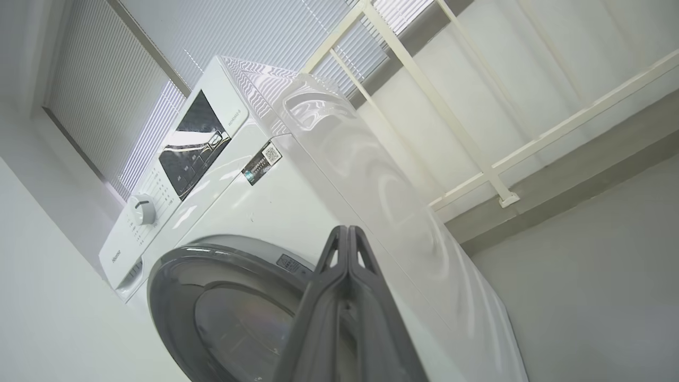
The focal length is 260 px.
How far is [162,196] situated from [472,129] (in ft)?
3.468

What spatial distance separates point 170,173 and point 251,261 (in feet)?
0.639

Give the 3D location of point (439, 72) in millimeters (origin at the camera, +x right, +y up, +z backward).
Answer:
(388, 450, -1021)

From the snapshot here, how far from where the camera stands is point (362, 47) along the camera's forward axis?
101.0cm

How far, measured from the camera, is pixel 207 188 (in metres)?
0.381

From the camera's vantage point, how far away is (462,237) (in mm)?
1050

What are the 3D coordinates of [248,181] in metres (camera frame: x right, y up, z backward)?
(-0.121, 0.010, -0.353)

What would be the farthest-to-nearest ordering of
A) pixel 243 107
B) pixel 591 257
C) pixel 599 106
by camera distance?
pixel 599 106 > pixel 591 257 > pixel 243 107

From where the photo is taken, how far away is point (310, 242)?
350 mm

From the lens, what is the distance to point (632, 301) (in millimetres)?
532

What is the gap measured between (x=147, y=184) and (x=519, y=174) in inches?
49.51

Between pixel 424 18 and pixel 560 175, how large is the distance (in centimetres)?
76.9

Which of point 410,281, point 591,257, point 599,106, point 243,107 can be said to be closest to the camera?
point 243,107

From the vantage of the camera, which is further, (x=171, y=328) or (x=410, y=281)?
(x=171, y=328)

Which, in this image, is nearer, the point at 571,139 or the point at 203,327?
the point at 203,327

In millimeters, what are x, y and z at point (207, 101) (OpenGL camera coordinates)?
(-177, 118, -353)

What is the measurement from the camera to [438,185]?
1.125 metres

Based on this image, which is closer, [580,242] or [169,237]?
[169,237]

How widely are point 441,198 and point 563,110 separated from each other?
527 mm

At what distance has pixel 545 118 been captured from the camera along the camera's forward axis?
0.953 m

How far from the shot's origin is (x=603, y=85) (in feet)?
2.786

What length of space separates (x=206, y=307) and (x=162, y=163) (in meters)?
0.284

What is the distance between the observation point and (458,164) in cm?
108.2
